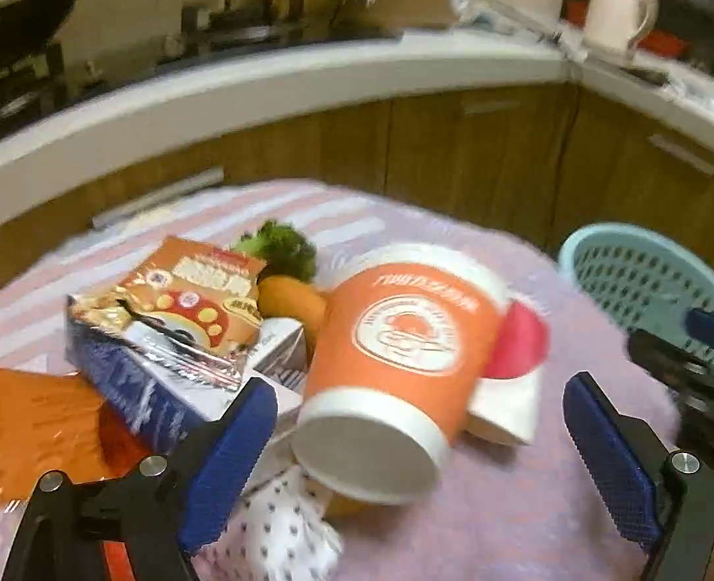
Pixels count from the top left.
Need the farther of the snack bag near (x=185, y=312) and the carrot near (x=290, y=302) from the camera.
(A) the snack bag
(B) the carrot
Answer:
B
I want to know how far the spot at pixel (x=282, y=541) is from the camera.
(A) 35.5 cm
(B) 13.1 cm
(C) 21.5 cm
Answer:
B
Quick check: how far is the spot at pixel (x=201, y=289) from the pink patterned tablecloth near (x=455, y=562)?
(A) 19.0 cm
(B) 34.9 cm
(C) 10.4 cm
(D) 63.9 cm
Answer:
A
Is it the dotted white wrapper near (x=284, y=556) or the pink patterned tablecloth near (x=455, y=562) that's closer to the camera?
(A) the pink patterned tablecloth
(B) the dotted white wrapper
Answer:
B
Say how much deeper the spot at pixel (x=201, y=289) sits than the spot at pixel (x=390, y=296).
(A) 5.0 cm
(B) 3.4 cm
Answer:
A
